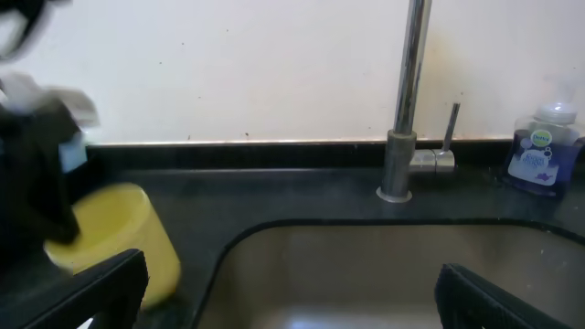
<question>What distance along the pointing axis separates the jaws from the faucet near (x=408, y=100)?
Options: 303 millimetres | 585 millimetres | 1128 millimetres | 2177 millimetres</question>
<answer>303 millimetres</answer>
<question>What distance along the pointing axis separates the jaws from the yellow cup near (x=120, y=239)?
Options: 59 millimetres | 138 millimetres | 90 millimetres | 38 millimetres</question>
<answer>90 millimetres</answer>
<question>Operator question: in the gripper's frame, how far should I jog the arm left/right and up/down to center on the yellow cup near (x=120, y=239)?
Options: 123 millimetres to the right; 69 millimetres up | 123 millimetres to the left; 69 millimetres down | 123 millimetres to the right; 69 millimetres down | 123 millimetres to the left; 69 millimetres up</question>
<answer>123 millimetres to the left; 69 millimetres down</answer>
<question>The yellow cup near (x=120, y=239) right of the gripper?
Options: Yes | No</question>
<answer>No</answer>
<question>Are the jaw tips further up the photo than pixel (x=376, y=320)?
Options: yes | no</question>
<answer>yes</answer>
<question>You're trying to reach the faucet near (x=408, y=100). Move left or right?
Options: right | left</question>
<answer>right</answer>
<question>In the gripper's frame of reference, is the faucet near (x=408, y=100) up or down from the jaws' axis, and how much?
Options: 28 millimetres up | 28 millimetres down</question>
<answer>28 millimetres down</answer>
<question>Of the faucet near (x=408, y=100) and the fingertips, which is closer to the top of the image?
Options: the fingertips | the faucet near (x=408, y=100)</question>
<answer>the faucet near (x=408, y=100)</answer>
